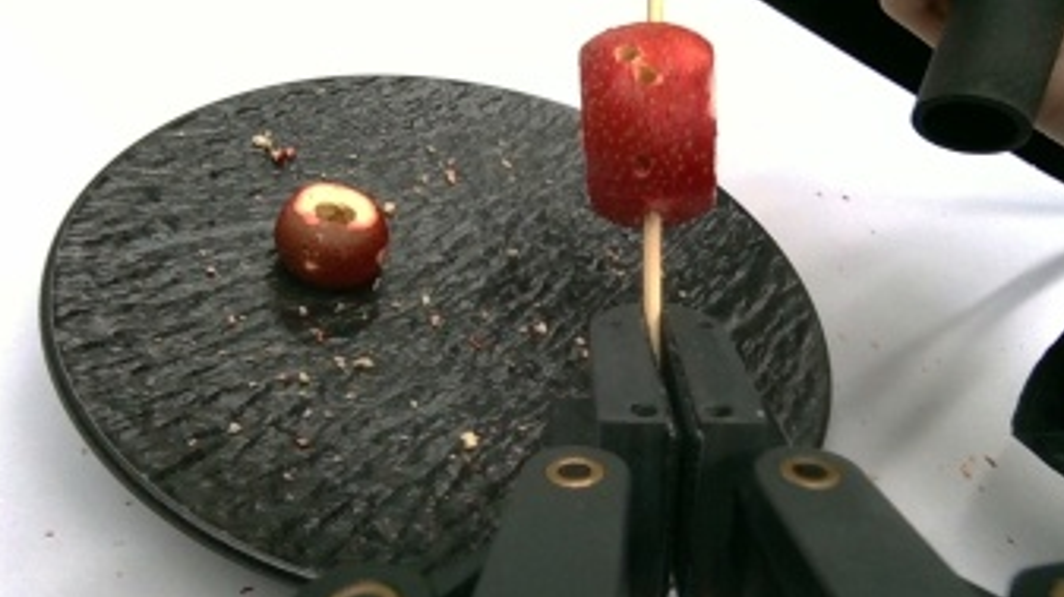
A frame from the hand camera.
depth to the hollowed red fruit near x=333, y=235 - 0.181 meters
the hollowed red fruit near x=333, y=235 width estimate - 0.029 meters
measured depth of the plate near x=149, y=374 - 0.146 meters
